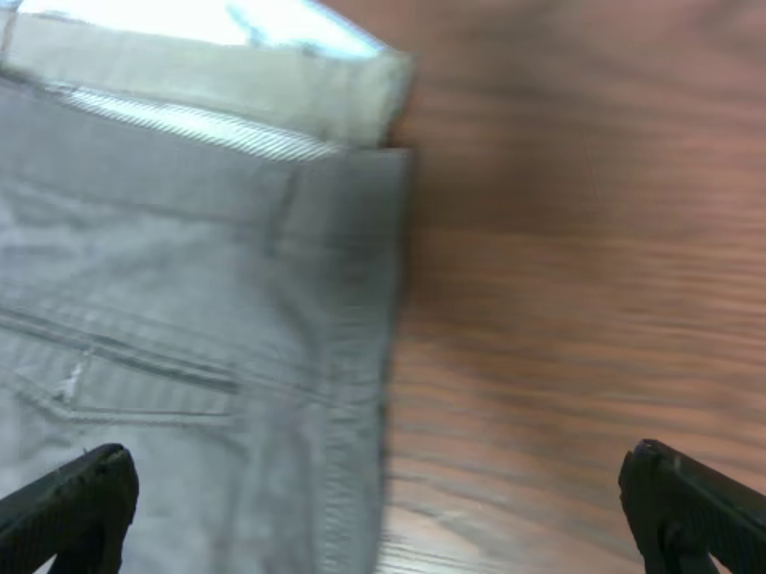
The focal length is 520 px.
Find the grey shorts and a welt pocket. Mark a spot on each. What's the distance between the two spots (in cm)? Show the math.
Grey shorts: at (133, 278), depth ~ 22.4 cm
Welt pocket: at (94, 375), depth ~ 21.2 cm
Offset in the image plane ~ 4.2 cm
Depth offset = 22.4 - 21.2 = 1.2 cm
Straight-line distance = sqrt(offset in the image plane**2 + depth offset**2) = sqrt(4.2**2 + 1.2**2) = 4.4 cm
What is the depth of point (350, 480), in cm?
21.1
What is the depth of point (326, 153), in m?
0.240
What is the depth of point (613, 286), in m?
0.228
